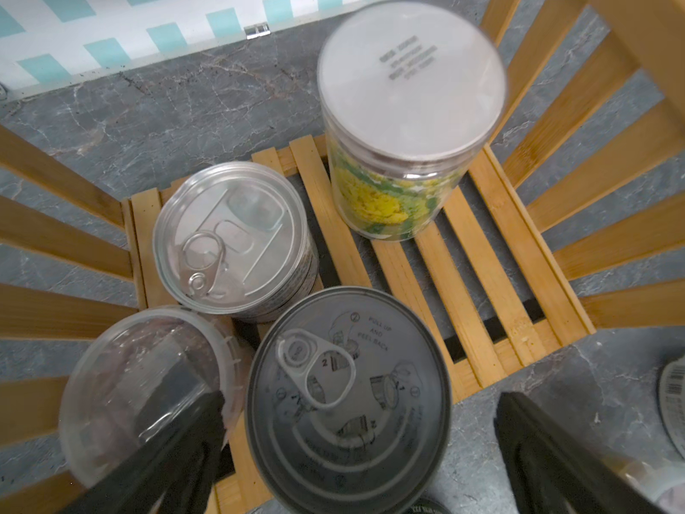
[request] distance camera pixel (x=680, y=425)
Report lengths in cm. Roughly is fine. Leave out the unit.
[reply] 18
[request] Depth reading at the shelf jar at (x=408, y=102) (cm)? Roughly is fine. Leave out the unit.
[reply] 12
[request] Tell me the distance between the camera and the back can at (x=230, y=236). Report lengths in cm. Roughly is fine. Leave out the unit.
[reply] 15
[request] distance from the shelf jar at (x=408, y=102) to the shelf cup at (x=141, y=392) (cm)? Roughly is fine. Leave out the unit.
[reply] 16
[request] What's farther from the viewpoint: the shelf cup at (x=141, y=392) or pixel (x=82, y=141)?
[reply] pixel (x=82, y=141)
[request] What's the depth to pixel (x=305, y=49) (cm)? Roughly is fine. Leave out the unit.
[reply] 28
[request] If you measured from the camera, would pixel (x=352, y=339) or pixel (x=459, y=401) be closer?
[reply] pixel (x=352, y=339)
